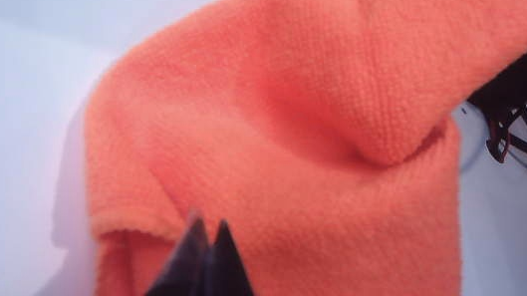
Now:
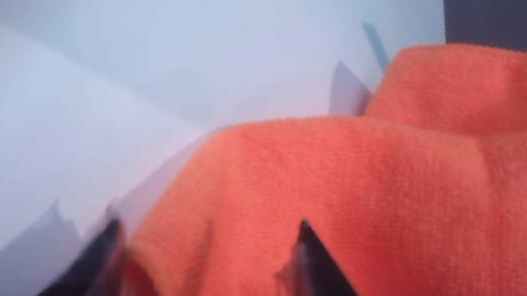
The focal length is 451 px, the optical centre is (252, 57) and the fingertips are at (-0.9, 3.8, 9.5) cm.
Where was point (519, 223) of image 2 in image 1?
[387, 35]
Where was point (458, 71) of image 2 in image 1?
out of view
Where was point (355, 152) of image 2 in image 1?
[241, 29]
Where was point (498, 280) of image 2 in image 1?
[377, 93]
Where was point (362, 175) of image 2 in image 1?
[255, 45]
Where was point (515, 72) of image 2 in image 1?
out of view
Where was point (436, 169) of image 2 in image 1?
[308, 14]
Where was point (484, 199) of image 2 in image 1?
[354, 25]
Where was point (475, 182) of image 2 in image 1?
[345, 13]
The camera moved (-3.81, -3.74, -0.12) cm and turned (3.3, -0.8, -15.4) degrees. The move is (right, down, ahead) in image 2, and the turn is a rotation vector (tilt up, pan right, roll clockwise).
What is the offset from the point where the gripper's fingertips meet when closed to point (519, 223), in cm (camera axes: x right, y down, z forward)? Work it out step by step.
In image 1: (387, 35)
Lens distortion: small
With the camera's turn undone = (387, 35) rotated by (-3.3, 0.8, 15.4) degrees = (392, 98)
Parallax in x = 392 - 519 = -127 px
Pixels from centre = 392 - 252 = 140 px
Depth = (focal length · move right - pixels from centre · move ahead) / parallax = (451 · (-3.81) - 140 · (-0.12)) / (-127) = (-1718.31 - (-16.8)) / (-127) = -1701.51 / (-127) = 13.4 cm
Right of the camera = (x - centre x) · depth / focal length = (519 - 252) · 13.4 / 451 = 7.9 cm
Down from the camera = (y - centre y) · depth / focal length = (223 - 57) · 13.4 / 451 = 4.9 cm
From the fingertips = (right, down, depth) - fingertips = (7.9, 4.9, 13.4) - (-0.9, 3.8, 9.5) = (8.8, 1.1, 3.9) cm
If I closed now, would that point be between the fingertips? no
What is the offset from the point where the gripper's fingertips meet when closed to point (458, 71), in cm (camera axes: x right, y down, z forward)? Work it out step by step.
In image 1: out of view, so can't triangulate
Depth by eye ≈ 21.2 cm
Right of the camera = (x - centre x) · depth / focal length = (458 - 252) · 21.2 / 451 = 9.7 cm
Down from the camera = (y - centre y) · depth / focal length = (71 - 57) · 21.2 / 451 = 0.7 cm
From the fingertips = (right, down, depth) - fingertips = (9.7, 0.7, 21.2) - (-0.9, 3.8, 9.5) = (10.6, -3.1, 11.7) cm
If I closed now, would that point be between the fingertips? no
